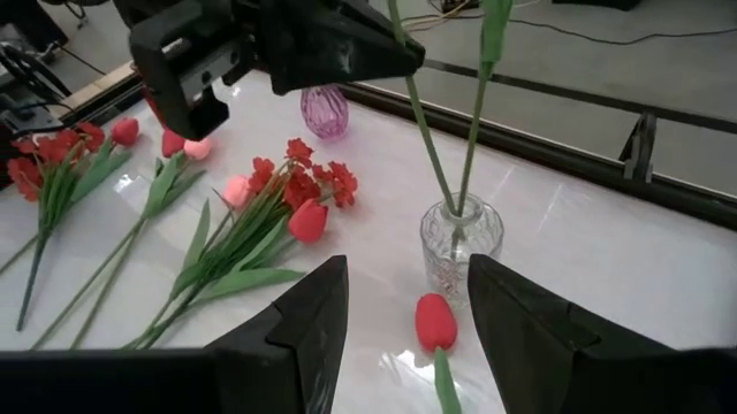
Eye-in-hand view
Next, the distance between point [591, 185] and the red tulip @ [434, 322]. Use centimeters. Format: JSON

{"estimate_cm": 23.2}

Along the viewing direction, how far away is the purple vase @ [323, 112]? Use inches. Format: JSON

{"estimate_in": 18.6}

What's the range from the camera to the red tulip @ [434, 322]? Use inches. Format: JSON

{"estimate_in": 11.7}

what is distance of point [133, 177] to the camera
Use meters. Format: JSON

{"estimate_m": 0.527}

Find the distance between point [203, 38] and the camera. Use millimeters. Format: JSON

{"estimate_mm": 170}

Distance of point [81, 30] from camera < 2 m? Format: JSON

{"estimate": false}

